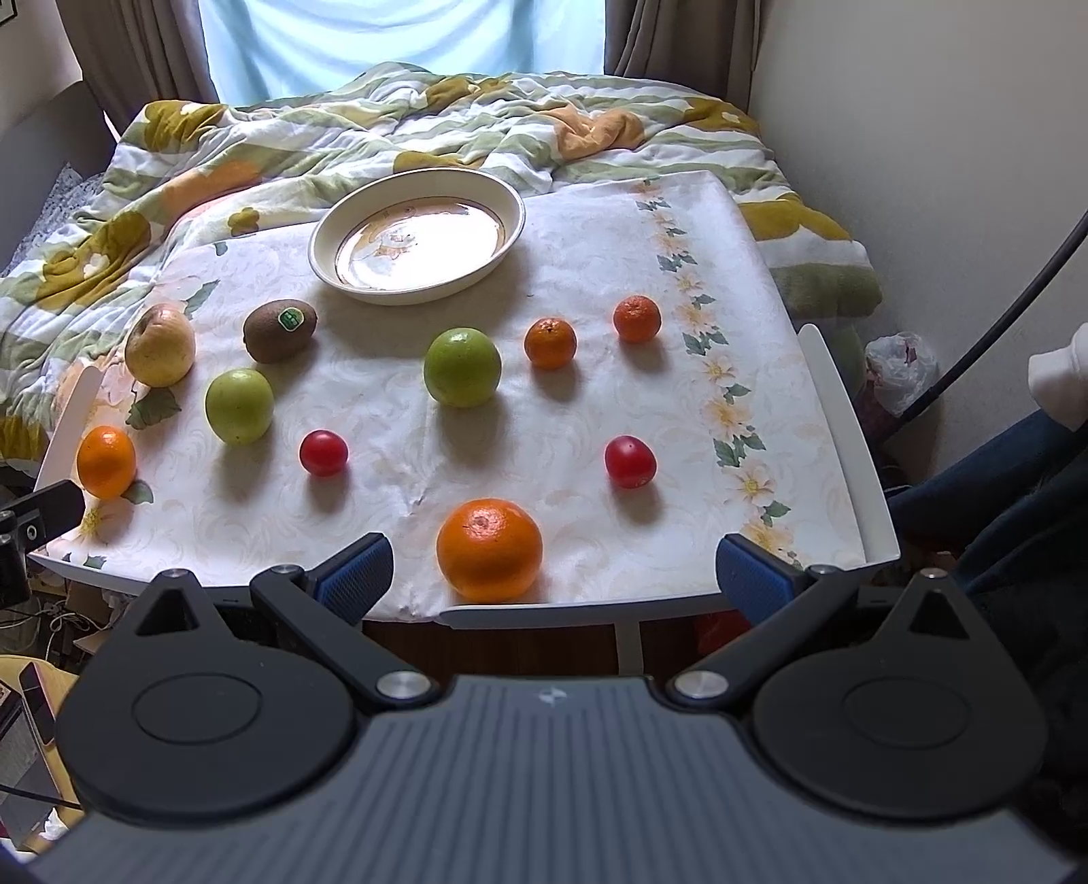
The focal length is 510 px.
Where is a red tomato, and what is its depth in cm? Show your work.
Location: (629, 458)
Endpoints: (617, 437), (641, 486)
Size in the image = √((641 − 617)² + (486 − 437)²) = 55 px
True size ≈ 3.4 cm
Distance = focal length × true size / size in the image = 510 × 3.4 / 55 = 31.5 cm
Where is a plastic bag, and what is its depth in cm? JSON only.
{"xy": [901, 363], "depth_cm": 71.9}
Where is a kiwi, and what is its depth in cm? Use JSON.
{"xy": [277, 330], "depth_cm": 34.6}
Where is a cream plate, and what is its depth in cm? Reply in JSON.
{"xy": [413, 237], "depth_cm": 44.7}
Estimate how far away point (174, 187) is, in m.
0.77
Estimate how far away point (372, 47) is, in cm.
121.5
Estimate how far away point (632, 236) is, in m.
0.46
